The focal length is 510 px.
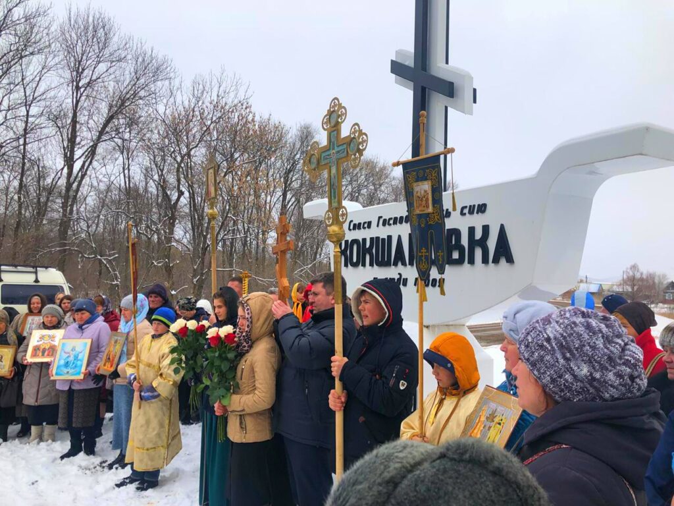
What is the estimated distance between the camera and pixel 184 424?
25.9 ft

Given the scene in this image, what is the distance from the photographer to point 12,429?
789cm

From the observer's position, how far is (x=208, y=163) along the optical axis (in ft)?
19.3

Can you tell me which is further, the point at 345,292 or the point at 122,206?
the point at 122,206

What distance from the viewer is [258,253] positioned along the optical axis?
22109 millimetres

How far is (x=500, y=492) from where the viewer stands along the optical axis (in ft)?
2.51

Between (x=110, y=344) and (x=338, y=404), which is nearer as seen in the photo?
(x=338, y=404)

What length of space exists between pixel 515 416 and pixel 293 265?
16460 mm

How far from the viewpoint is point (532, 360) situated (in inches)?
61.6

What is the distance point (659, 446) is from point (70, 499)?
5.52 m

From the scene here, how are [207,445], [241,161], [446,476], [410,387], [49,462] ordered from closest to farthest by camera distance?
[446,476] < [410,387] < [207,445] < [49,462] < [241,161]

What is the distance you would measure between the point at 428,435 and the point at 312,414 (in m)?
1.21

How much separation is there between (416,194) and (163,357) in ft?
10.5

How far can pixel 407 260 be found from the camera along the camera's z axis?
6.39 m

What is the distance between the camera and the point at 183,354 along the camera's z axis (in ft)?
14.7

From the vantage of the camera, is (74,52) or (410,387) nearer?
(410,387)

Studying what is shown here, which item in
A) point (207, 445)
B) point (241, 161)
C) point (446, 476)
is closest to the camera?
point (446, 476)

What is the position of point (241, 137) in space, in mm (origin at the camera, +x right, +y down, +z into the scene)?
(-3516, -4270, 18953)

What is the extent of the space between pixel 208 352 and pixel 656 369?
11.4 feet

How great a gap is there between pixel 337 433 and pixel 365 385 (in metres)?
0.43

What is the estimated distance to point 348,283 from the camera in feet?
23.6

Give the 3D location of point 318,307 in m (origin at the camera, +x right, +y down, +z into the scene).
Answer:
(-0.15, 0.44, 4.19)

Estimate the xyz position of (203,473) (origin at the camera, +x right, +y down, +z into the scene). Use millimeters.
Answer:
(-1314, 2161, 5031)
